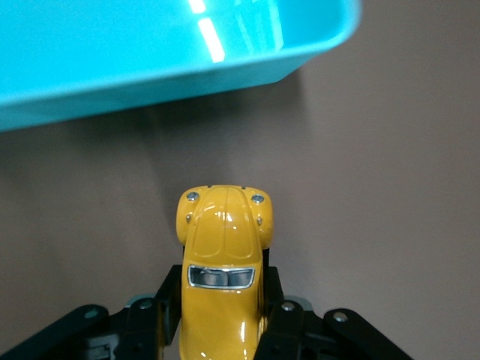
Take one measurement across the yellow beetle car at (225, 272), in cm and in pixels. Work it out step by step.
Actual size ≈ 3.8 cm
Edges: (182, 272), (262, 272)
Apparent size = 262 - 182 = 80 px
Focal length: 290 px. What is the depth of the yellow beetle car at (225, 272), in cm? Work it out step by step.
Depth = focal length × actual size / apparent size = 290 × 3.8 / 80 = 13.8 cm
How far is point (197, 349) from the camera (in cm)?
12.9
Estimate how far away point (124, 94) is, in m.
0.166
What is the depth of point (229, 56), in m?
0.222
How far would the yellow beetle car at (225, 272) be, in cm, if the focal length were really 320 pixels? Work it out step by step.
Depth = focal length × actual size / apparent size = 320 × 3.8 / 80 = 15.2 cm
